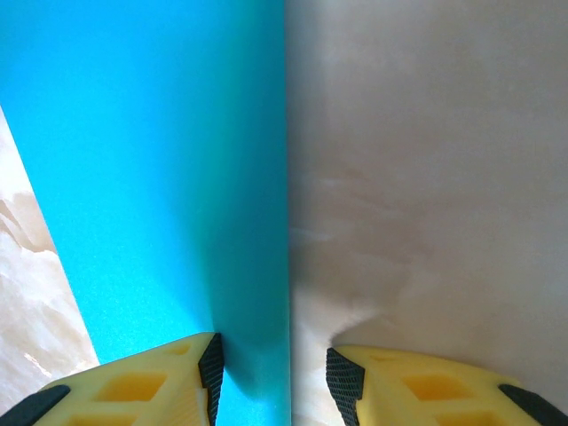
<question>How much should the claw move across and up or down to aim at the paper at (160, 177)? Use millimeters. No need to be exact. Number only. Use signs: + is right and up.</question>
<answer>[-29, 46]</answer>
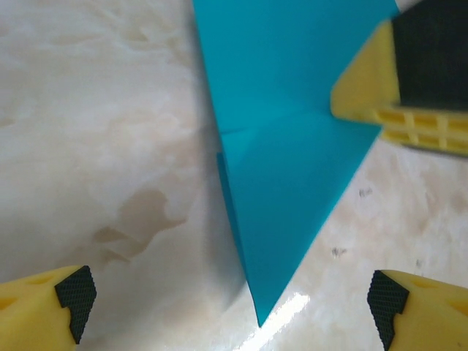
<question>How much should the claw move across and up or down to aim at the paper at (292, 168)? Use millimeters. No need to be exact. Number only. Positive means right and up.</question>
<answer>[30, 13]</answer>
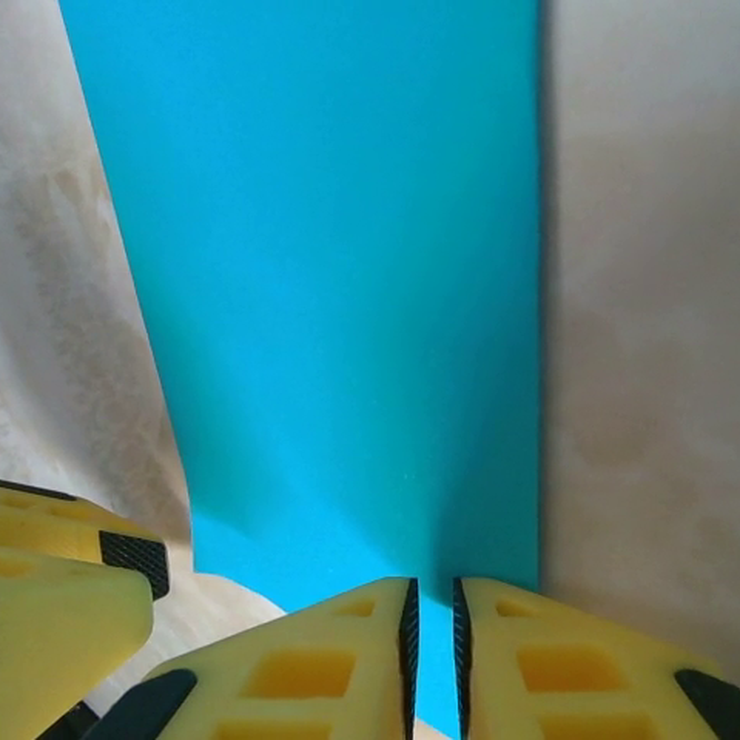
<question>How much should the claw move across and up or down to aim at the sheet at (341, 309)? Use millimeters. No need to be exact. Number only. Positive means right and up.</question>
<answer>[-15, 41]</answer>
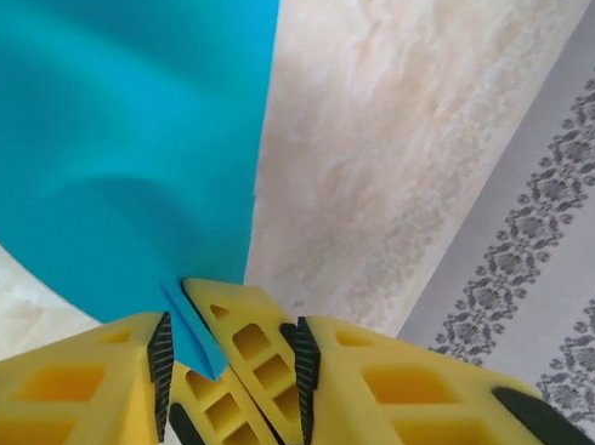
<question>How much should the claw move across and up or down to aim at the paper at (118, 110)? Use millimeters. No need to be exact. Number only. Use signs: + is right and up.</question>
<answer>[-28, 33]</answer>
